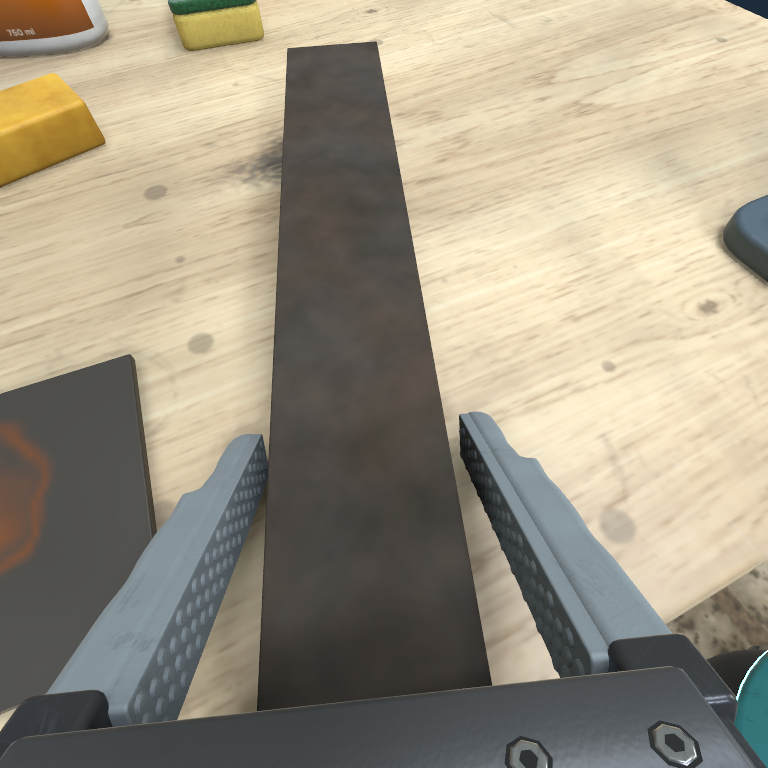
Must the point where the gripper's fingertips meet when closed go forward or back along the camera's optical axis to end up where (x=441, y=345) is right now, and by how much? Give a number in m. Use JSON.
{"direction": "forward", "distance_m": 0.041}

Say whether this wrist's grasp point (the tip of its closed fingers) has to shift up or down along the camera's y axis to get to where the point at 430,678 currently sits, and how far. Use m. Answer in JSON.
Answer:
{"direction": "down", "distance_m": 0.041}

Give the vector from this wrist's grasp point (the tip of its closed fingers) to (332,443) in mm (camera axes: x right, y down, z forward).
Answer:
(-7, -5, -38)

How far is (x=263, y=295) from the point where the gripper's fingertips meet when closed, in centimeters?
10.2

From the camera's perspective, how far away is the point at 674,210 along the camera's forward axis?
0.250 metres

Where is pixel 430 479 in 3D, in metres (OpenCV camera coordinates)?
(0.012, 0.025, 0.122)

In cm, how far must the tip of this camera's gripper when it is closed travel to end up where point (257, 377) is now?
6.4

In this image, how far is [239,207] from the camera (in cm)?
26.3

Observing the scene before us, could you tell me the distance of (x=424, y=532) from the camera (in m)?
0.115

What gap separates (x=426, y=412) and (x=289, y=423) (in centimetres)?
3.9

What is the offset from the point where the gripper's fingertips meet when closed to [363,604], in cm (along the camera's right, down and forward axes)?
(0.3, 2.9, -6.0)

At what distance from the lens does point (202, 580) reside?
0.099 metres

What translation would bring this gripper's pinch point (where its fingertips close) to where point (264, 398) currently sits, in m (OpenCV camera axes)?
(-0.043, -0.016, 0.029)

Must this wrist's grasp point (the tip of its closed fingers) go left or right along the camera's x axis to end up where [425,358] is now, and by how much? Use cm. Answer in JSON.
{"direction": "right", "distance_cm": 2.0}

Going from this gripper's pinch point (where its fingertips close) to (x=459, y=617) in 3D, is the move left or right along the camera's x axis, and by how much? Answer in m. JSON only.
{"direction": "right", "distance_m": 0.025}

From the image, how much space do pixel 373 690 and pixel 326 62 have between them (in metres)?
0.280

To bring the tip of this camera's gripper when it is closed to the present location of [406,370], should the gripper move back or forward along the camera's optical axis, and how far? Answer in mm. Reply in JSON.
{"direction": "back", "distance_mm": 26}

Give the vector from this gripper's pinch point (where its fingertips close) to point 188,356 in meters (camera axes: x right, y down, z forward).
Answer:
(-0.081, -0.034, 0.042)

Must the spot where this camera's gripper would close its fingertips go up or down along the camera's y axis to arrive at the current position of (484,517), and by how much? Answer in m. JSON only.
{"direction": "down", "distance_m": 0.026}
